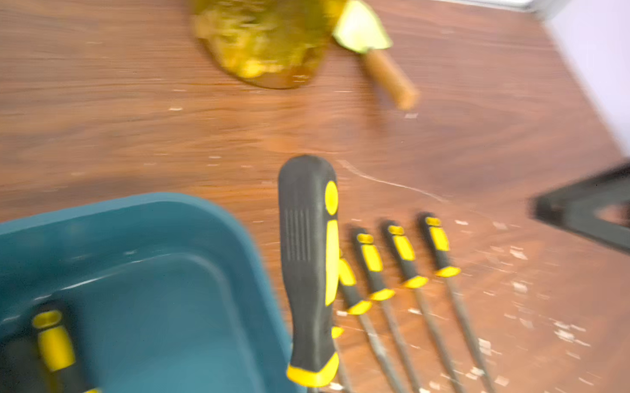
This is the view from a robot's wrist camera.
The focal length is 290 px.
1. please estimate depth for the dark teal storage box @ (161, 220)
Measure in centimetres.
17.8 cm
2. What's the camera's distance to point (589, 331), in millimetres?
333 mm
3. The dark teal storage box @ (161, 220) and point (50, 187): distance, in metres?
0.096 m
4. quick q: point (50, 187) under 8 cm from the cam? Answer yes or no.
no
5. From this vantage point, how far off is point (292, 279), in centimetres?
7.5 cm
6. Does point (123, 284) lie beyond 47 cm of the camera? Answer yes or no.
no
